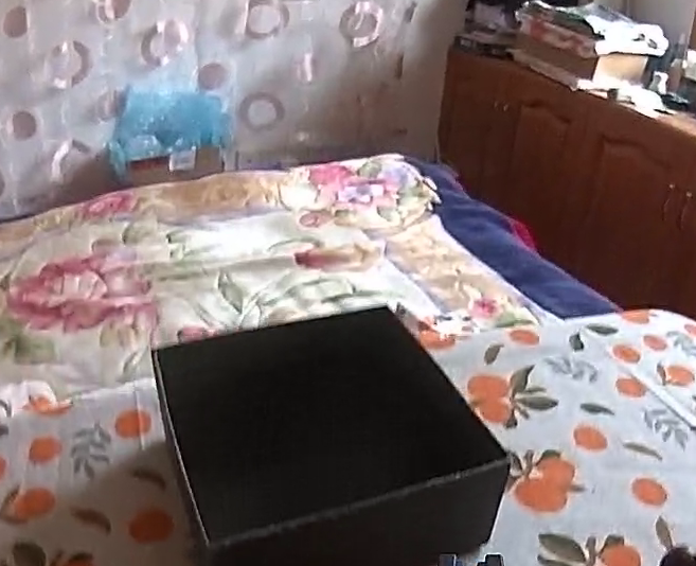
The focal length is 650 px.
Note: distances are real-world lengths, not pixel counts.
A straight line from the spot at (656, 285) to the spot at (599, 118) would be 0.49m long.
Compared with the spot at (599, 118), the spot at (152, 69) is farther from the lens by 0.29m.
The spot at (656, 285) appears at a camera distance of 1.51m.
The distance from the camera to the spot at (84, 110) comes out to 1.89m.
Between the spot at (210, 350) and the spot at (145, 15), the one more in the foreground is the spot at (210, 350).
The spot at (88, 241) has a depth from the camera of 1.22m.
